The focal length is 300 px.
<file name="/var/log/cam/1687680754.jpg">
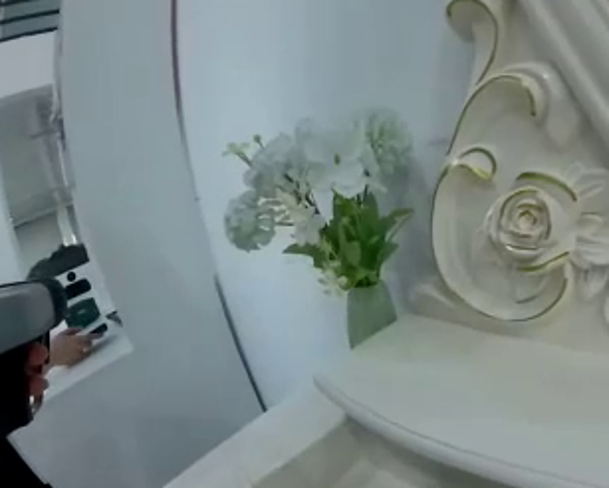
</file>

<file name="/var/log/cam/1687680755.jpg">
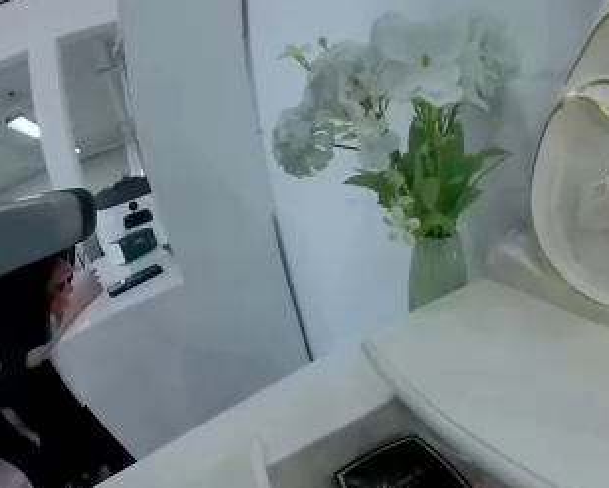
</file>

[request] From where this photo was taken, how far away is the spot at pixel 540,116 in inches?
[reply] around 7.2 in
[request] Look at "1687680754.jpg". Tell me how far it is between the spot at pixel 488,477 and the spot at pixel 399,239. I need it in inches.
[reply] around 9.0 in
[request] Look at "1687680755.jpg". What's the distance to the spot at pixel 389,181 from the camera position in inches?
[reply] around 7.0 in
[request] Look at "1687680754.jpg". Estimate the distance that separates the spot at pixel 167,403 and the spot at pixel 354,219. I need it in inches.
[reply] around 28.1 in
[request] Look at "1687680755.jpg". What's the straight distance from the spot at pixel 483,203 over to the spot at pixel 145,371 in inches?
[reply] around 30.9 in
